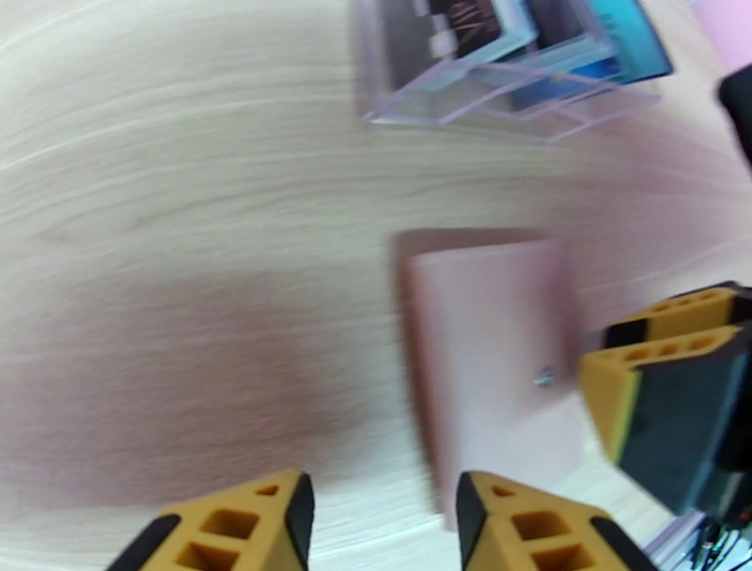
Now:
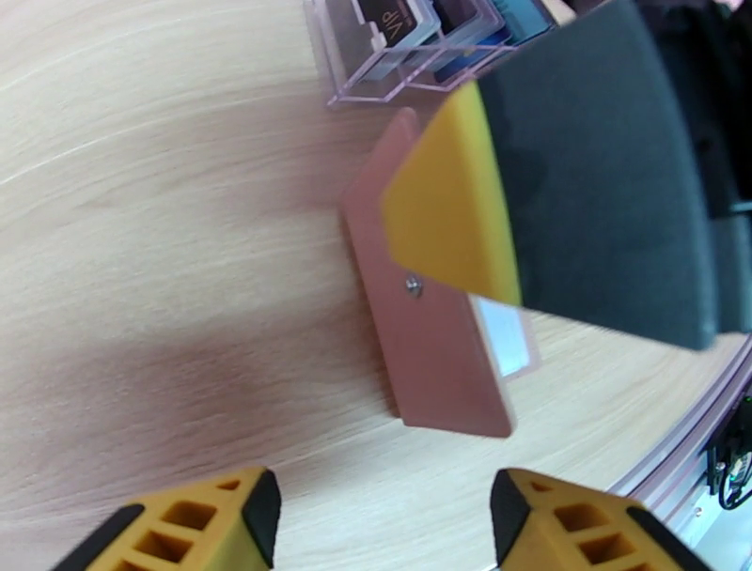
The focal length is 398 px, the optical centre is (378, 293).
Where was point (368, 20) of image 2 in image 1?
[433, 11]
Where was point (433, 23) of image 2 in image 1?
[524, 35]
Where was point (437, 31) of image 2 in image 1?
[526, 45]
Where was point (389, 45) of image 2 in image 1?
[459, 54]
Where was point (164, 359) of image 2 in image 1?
[132, 447]
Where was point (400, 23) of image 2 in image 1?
[478, 25]
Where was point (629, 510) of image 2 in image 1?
on the gripper
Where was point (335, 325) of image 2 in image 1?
[339, 430]
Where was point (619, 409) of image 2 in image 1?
[629, 504]
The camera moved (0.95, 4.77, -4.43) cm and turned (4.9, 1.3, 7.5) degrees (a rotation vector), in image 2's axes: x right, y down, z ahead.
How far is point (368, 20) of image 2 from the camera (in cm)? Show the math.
Match in image 1: (433, 11)
Lens distortion: too large to triangulate
Depth: about 17.2 cm
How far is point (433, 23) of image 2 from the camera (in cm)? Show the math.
Match in image 1: (524, 35)
Lens distortion: too large to triangulate
Depth: about 15.9 cm
